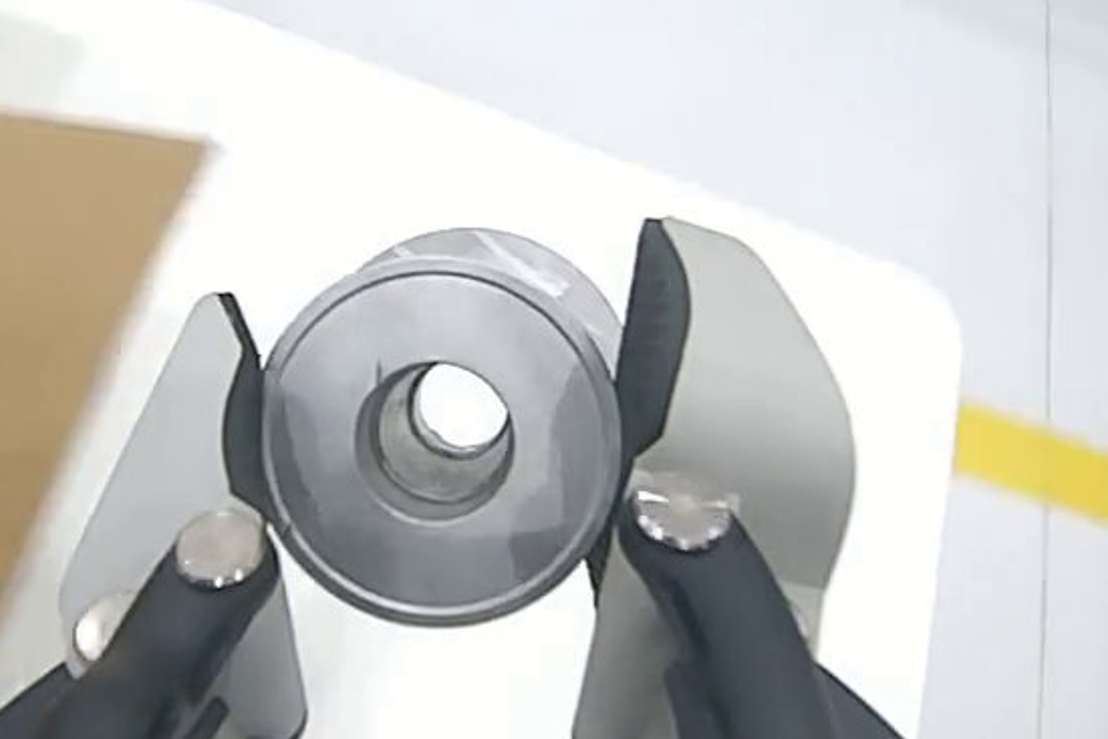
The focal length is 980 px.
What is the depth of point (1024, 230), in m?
1.26
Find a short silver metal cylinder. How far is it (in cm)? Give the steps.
Location: (422, 520)
Endpoints: (431, 233), (451, 623)
Size in pixels = √((451 − 431)² + (623 − 233)²) = 391 px
Physical size ≈ 4.2 cm
Distance from the camera = focal length × physical size ÷ size in pixels = 980 × 4.2 ÷ 391 = 10.5 cm
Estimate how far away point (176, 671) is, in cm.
7.8
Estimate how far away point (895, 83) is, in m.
1.33
